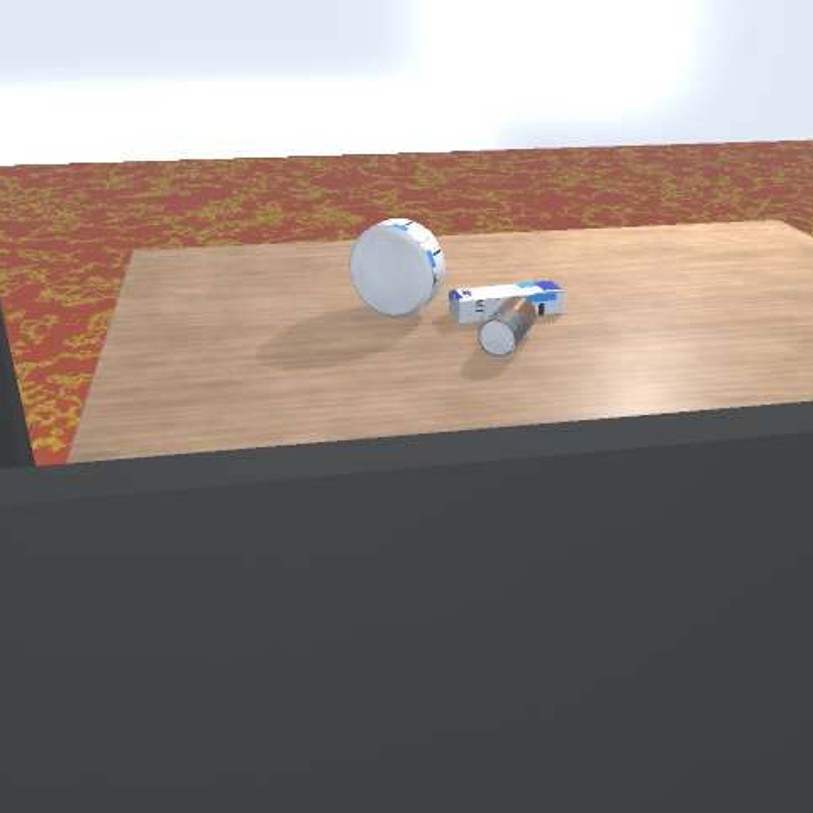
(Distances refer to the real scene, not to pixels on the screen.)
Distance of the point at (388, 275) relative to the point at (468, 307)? 3 inches.
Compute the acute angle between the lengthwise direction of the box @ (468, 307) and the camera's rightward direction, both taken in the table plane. 16 degrees.
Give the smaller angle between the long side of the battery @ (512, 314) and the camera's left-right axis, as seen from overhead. 67 degrees.
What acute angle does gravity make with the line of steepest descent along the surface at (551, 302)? 1 degree.
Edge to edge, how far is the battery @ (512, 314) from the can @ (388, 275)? 2 inches.
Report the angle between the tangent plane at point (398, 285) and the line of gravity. 0 degrees.
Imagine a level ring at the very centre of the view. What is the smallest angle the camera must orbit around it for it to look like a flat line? 27 degrees.
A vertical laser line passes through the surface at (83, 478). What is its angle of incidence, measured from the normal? 0 degrees.
